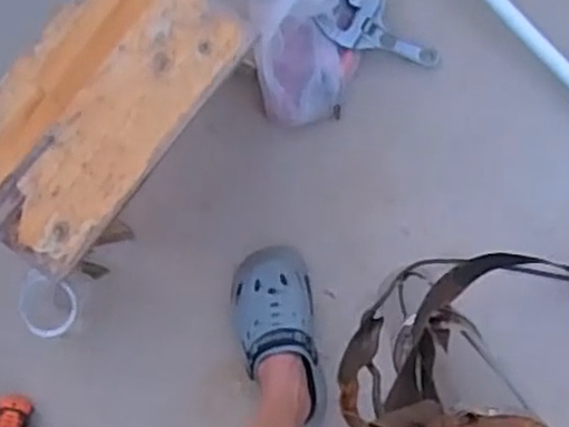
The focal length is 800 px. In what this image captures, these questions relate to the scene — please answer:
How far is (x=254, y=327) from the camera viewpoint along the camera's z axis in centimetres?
106.0

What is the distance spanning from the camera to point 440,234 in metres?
1.108

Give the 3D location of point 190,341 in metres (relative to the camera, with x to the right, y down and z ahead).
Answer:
(-0.130, 0.177, 1.127)

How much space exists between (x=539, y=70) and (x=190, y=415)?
66.8cm

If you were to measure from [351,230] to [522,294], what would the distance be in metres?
0.254

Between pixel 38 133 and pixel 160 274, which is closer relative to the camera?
pixel 38 133

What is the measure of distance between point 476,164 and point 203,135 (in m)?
0.373

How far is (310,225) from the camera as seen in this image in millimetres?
1118

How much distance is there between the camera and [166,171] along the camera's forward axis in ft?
3.505

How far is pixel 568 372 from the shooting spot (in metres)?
1.109

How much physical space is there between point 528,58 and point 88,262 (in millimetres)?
635

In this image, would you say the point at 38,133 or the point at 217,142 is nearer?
the point at 38,133

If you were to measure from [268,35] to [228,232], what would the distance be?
0.273 meters

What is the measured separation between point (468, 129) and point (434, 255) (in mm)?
180

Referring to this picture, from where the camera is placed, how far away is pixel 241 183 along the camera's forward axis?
109.8 cm

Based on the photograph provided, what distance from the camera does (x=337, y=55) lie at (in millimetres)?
1057

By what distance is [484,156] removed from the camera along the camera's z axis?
3.569ft

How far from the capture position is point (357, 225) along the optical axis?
3.671ft

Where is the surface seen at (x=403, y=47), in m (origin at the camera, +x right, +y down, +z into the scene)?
(0.160, -0.224, 1.075)

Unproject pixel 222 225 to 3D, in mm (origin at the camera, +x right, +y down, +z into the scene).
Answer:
(-83, 16, 1099)
